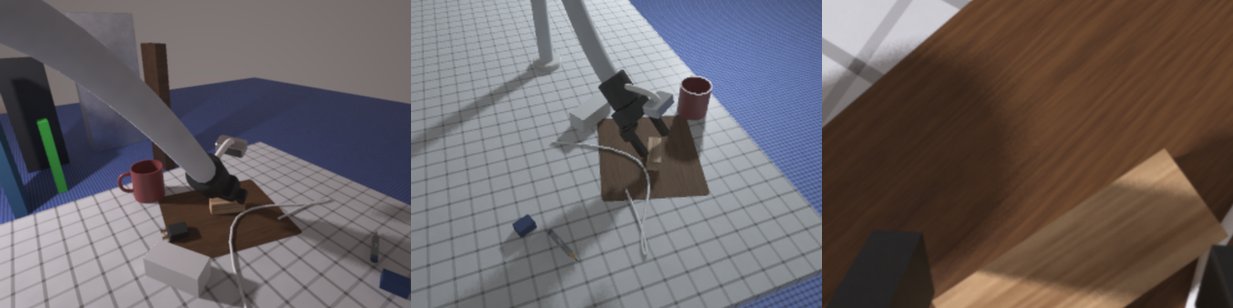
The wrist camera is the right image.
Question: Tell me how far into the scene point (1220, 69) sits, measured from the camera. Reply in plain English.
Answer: The distance from the camera to point (1220, 69) is 15.9 centimetres.

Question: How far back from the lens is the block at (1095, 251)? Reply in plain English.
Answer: Judging by eye, the block at (1095, 251) is 12.3 centimetres from the camera.

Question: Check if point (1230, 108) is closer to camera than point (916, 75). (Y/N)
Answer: Y

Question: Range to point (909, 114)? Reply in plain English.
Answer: Seen from the camera, point (909, 114) lies at a depth of 17.6 centimetres.

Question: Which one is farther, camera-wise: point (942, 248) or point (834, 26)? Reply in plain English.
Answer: Comparing point (834, 26) and point (942, 248), the more distant object is point (834, 26).

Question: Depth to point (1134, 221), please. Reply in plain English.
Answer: Point (1134, 221) is at a depth of 12.3 centimetres.

